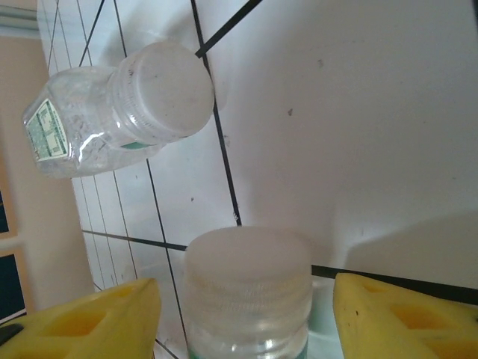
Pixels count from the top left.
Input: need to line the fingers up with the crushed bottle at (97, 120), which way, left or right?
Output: left
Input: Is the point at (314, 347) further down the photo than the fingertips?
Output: yes
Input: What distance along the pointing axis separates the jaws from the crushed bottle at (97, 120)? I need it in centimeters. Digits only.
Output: 7.0
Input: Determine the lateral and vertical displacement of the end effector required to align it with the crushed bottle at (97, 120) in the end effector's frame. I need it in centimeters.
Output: left 7.0 and up 3.7
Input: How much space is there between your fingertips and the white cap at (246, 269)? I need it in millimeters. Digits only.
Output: 7
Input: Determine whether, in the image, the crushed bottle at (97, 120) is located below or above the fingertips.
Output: above
